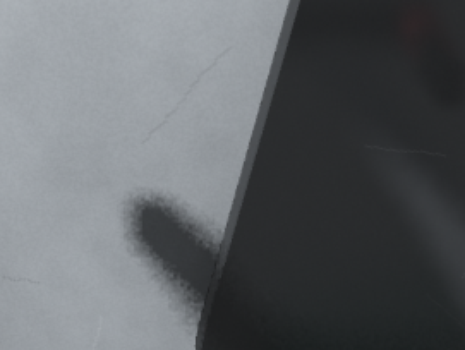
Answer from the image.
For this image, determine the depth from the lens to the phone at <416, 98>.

around 18.4 cm

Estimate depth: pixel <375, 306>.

around 20.4 cm

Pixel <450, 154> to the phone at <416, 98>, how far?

around 1.7 cm

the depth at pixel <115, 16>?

around 18.9 cm

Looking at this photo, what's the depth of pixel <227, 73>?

around 19.2 cm

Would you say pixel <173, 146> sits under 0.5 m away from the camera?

yep

